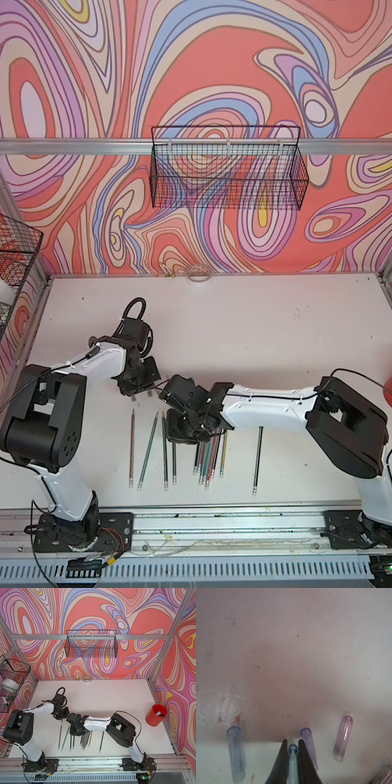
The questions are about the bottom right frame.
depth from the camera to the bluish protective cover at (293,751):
9.4 centimeters.
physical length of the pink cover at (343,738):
5.2 centimeters.
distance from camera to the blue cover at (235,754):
9.3 centimeters.
